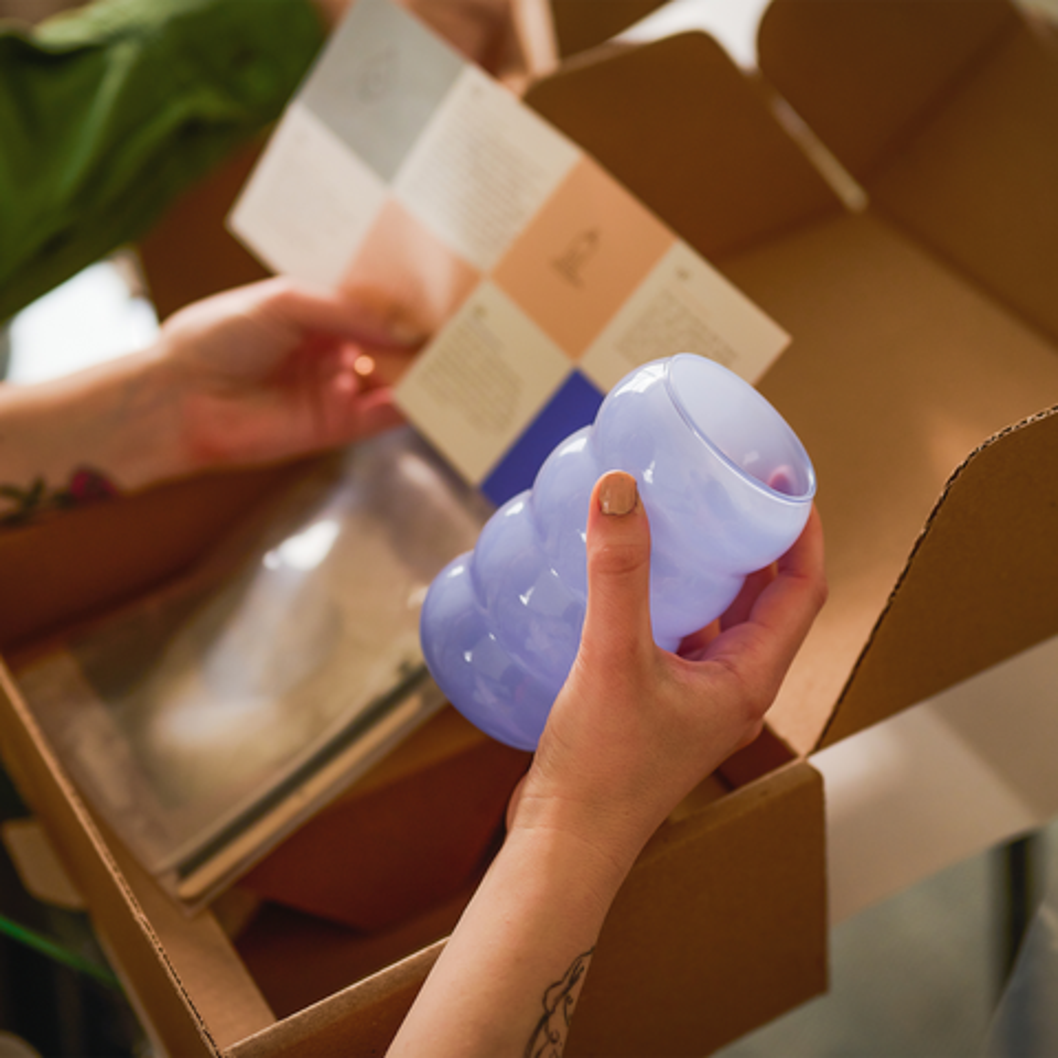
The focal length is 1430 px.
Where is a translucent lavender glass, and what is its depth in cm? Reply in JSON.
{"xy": [541, 538], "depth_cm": 42.2}
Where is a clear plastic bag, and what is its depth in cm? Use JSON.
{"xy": [261, 668], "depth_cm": 53.7}
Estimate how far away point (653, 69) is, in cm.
54.2
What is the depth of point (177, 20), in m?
0.648
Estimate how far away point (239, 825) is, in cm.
50.5
